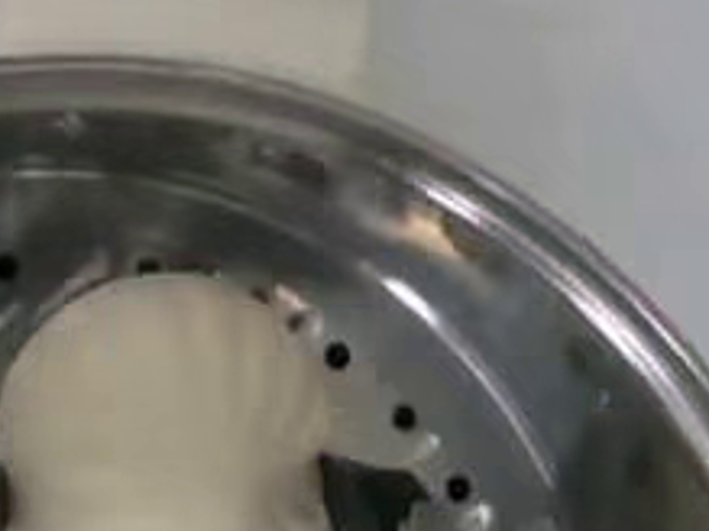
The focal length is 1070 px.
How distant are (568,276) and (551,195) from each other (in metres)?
0.258

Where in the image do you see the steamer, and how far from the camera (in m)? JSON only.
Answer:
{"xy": [555, 361], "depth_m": 0.237}

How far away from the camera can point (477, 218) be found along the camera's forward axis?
0.207 meters

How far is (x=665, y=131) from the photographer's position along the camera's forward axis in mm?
493

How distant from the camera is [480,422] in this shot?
0.879 ft

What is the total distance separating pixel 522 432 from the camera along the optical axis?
265 millimetres

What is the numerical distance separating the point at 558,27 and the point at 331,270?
0.261 meters

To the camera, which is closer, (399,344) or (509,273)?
(509,273)

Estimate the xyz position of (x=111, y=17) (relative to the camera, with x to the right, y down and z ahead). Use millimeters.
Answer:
(-48, -49, 206)

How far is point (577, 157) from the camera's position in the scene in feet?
1.560

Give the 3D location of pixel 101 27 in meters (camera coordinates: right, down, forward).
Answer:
(-0.050, -0.047, 0.205)

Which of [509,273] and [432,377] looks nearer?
[509,273]

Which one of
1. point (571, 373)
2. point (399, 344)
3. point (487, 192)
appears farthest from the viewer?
point (399, 344)

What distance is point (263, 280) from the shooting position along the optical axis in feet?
0.837

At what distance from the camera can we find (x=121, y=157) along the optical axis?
0.224m

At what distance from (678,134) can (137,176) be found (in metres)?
0.318

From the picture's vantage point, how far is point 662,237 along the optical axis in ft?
1.596

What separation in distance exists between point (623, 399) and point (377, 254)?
58 mm
